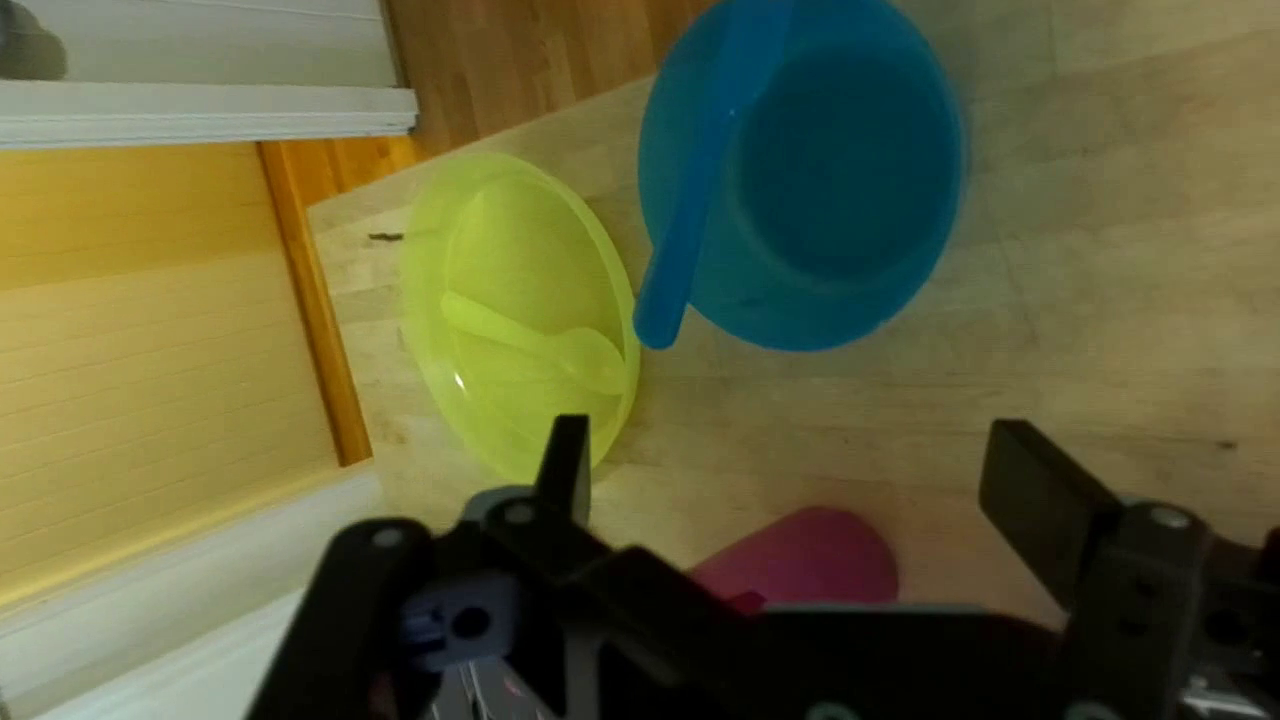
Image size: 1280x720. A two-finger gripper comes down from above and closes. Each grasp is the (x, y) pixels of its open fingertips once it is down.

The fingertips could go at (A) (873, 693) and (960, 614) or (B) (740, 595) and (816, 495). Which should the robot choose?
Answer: B

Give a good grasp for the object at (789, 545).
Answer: [[790, 615], [812, 492]]

